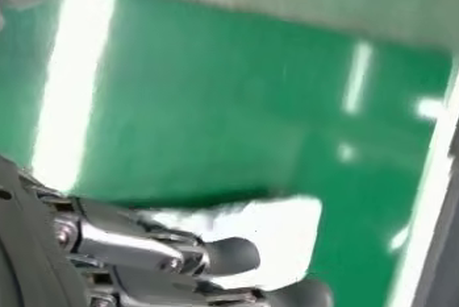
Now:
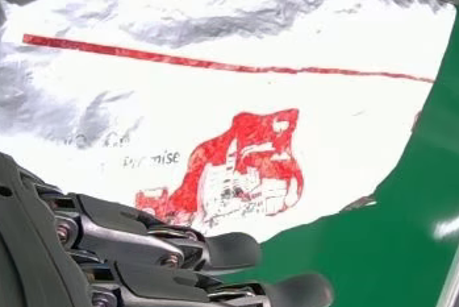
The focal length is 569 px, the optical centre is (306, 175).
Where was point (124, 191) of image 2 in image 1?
hidden
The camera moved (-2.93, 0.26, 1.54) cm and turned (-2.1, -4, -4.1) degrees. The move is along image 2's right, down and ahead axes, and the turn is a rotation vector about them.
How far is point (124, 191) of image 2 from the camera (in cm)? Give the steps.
Same point in image 1: hidden, so can't triangulate
Depth: about 23.8 cm
